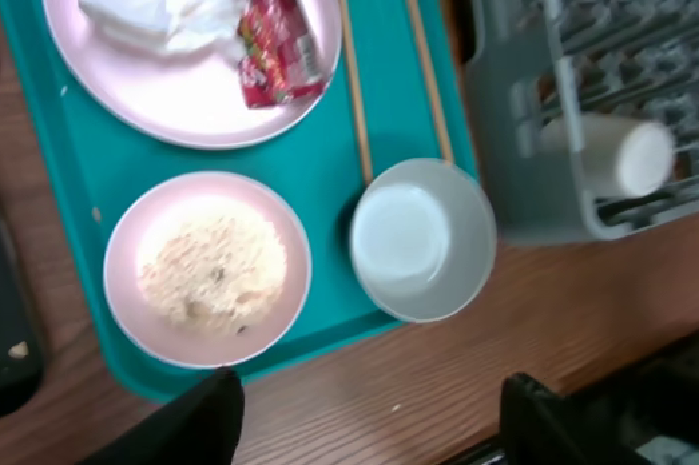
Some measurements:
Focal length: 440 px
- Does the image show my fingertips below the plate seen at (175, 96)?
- Yes.
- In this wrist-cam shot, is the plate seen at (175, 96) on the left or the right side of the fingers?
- Left.
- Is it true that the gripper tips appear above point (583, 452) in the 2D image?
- Yes.
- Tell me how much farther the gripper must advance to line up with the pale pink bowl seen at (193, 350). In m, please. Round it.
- ~0.14 meters.
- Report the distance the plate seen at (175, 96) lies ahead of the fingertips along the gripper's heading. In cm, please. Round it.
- ~24 centimeters.
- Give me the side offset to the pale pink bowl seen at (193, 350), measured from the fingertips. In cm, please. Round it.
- Left: 11 centimeters.
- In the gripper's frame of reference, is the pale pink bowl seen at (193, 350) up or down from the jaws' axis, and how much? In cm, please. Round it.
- Down: 11 centimeters.
